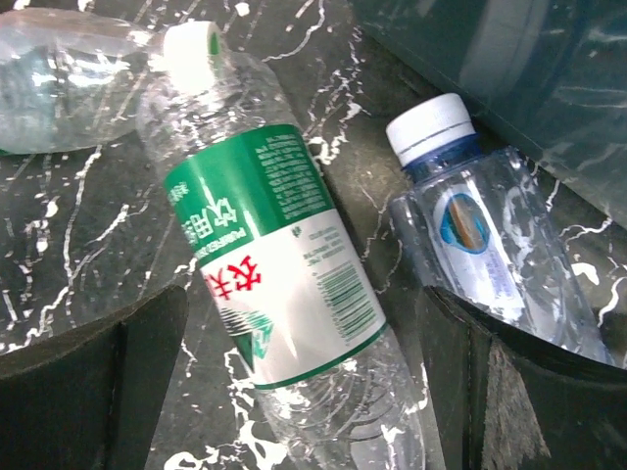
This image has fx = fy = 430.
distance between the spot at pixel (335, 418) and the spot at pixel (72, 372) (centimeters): 10
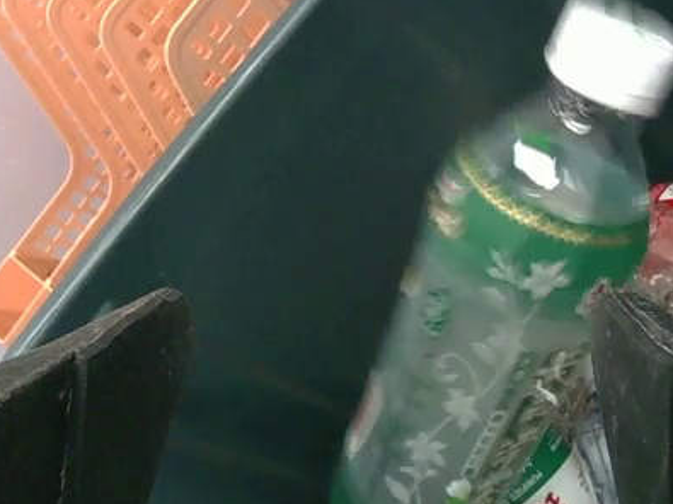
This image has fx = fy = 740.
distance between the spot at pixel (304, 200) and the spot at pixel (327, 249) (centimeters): 3
